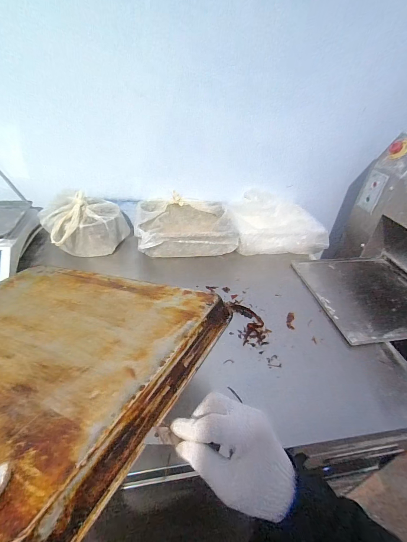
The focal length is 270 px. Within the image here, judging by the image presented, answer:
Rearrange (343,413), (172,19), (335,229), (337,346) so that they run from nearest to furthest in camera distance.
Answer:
(343,413) → (337,346) → (172,19) → (335,229)

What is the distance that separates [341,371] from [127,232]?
2.457ft

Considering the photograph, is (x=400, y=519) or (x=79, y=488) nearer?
(x=79, y=488)

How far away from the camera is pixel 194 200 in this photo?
3.361 ft

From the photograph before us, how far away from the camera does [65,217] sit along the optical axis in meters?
0.77

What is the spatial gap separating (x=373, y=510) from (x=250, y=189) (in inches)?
52.96

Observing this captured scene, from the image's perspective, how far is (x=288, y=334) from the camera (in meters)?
0.66

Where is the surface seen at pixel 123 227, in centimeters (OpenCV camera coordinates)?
(-26.9, -14.8, 89.7)

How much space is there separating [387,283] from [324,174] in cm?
50.2

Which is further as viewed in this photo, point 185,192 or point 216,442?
point 185,192

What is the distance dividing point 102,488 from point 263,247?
0.78m

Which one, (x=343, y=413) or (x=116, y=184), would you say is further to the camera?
(x=116, y=184)

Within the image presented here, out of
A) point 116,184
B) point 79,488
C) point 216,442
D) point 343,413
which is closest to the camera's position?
point 79,488

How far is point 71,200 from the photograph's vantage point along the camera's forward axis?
0.82 m

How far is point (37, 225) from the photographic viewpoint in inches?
34.14

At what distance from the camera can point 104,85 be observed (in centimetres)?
80.7

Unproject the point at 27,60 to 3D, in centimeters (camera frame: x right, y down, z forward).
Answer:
(-49.0, -58.6, 74.5)

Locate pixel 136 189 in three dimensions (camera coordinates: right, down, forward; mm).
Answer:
(-247, -298, 981)

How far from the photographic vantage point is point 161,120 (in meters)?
0.86

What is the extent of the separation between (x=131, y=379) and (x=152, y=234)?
0.53 meters

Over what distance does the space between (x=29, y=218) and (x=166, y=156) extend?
1.590 ft

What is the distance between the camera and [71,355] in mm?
369

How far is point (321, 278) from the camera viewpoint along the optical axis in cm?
84.8
